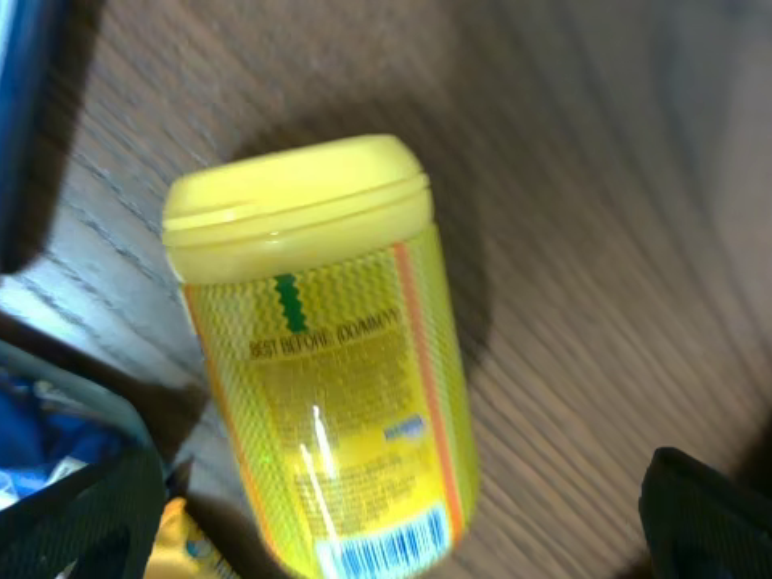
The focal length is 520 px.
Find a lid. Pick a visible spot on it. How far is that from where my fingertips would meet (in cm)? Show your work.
Where the fingertips would meet: pixel (392, 475), depth ≈ 9.5 cm
Lid: pixel (277, 192), depth ≈ 9.1 cm
Ahead = object depth - fingertip depth = 9.1 - 9.5 = -0.4 cm
Right of the fingertips ≈ -2.0 cm
Down from the fingertips ≈ -5.1 cm
Straight-line distance = √(ahead² + right² + down²) = √((-0.4)² + (-2.0)² + (-5.1)²) = 5.5 cm
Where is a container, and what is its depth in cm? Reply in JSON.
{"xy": [303, 242], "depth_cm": 9.1}
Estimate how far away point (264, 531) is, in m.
0.12
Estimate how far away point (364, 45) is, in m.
0.14
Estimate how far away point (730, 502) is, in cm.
7.2
